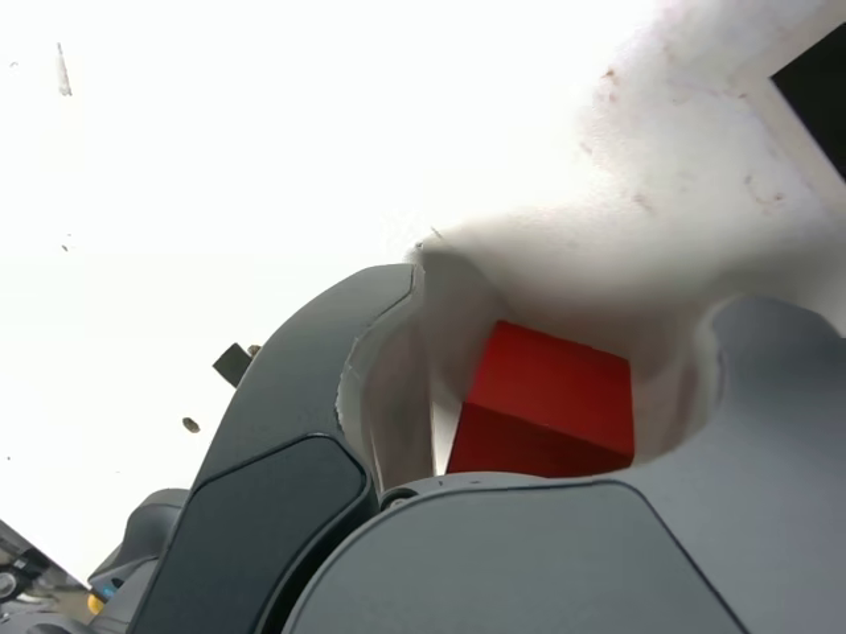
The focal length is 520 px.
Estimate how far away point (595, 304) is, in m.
0.142
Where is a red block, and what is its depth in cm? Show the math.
Position in the image: (547, 406)
Edges: (469, 395), (633, 435)
Span in the image = √((633 - 469)² + (435 - 395)²) = 169 px
True span ≈ 3.9 cm
Depth = focal length × true span / span in the image = 520 × 3.9 / 169 = 12.0 cm
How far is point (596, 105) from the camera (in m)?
0.118
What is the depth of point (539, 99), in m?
0.121
